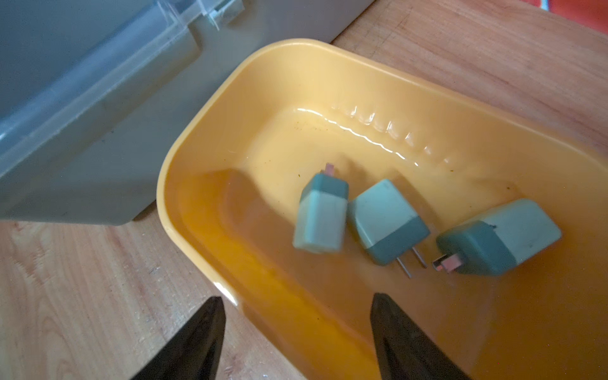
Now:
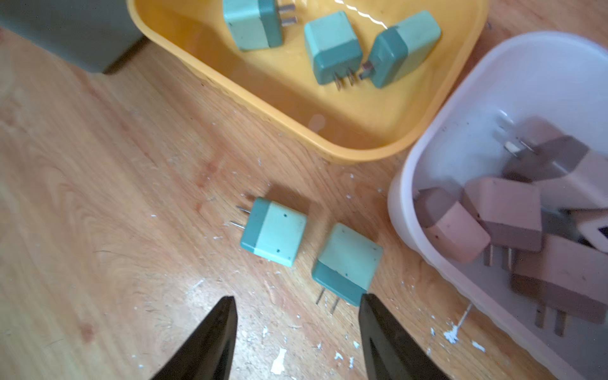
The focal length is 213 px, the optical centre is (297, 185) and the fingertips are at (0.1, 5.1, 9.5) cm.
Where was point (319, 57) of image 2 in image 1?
[374, 247]
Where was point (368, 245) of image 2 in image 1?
out of view
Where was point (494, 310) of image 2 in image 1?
out of view
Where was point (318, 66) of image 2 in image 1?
[376, 256]
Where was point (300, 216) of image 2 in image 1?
out of view
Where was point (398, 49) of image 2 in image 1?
[501, 261]
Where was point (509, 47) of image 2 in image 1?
out of view
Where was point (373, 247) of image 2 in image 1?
out of view
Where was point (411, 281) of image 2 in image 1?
out of view
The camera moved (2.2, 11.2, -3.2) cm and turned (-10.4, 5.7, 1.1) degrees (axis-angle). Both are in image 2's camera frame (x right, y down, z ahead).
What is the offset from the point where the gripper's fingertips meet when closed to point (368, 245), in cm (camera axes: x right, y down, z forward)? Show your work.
Match in image 1: out of view, so can't triangulate
Depth ≈ 16.1 cm
Right of the camera ≈ 5.4 cm
Down from the camera ≈ 4.2 cm
Offset = (right, down, depth) − fingertips = (5.4, 4.2, 16.1) − (0.1, 5.1, 9.5) = (5.3, -0.9, 6.6) cm
Between the fingers? no
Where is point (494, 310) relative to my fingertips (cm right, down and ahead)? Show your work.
Match in image 1: out of view, so can't triangulate
Depth ≈ 11.3 cm
Right of the camera ≈ 10.5 cm
Down from the camera ≈ 6.2 cm
Offset = (right, down, depth) − fingertips = (10.5, 6.2, 11.3) − (0.1, 5.1, 9.5) = (10.4, 1.1, 1.8) cm
Between the fingers? no
